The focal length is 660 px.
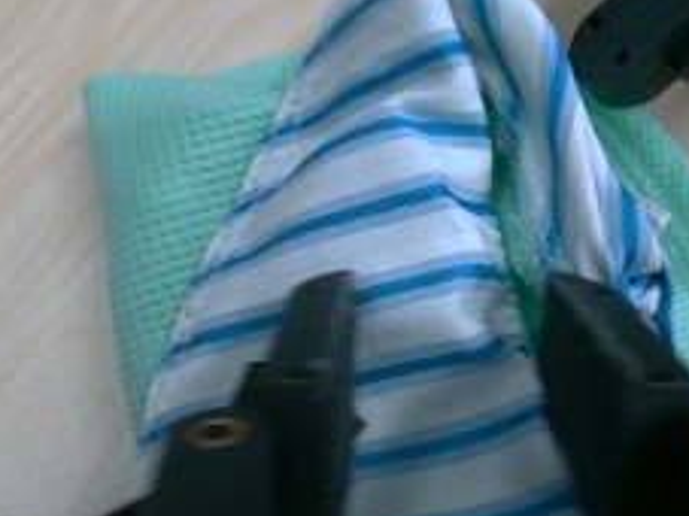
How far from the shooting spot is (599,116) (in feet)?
0.570

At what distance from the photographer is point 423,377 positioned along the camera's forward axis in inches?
4.30

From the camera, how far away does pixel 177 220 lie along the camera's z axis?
0.464 feet

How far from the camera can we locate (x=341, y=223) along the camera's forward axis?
11.3 cm

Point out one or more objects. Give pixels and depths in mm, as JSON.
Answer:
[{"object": "striped cloth", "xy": [417, 226], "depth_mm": 108}]

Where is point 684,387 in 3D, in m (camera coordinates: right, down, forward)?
(0.037, 0.014, 0.068)

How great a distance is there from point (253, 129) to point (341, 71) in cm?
2.7

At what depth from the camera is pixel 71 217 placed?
16.1 cm

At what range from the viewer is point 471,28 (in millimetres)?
119

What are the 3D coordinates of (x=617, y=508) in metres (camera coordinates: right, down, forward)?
(0.031, 0.028, 0.071)

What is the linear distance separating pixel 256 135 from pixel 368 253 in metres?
0.049

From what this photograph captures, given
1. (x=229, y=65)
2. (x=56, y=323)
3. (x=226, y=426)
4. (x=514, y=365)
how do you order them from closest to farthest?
(x=226, y=426)
(x=514, y=365)
(x=56, y=323)
(x=229, y=65)

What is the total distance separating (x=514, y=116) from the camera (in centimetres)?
12.0

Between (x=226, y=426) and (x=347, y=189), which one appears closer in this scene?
(x=226, y=426)

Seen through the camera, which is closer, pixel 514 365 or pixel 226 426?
pixel 226 426

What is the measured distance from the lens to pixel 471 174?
0.376 ft

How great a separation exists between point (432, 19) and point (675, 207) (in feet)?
0.300

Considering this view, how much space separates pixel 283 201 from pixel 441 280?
0.036 metres
